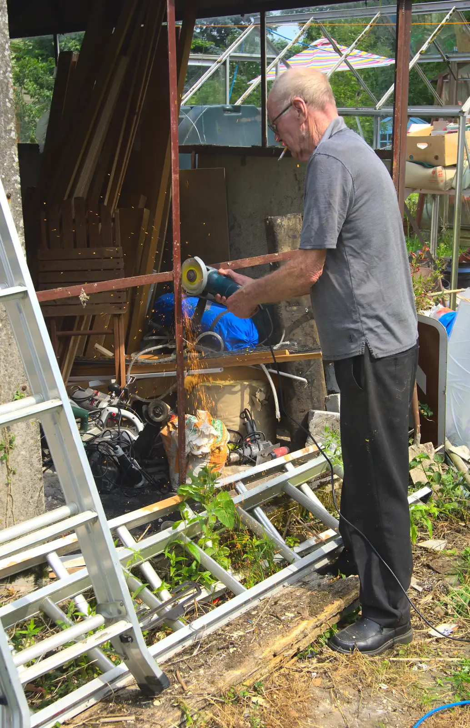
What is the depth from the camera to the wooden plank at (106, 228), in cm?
517.2
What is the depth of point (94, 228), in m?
5.18
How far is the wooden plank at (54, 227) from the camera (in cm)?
512.5
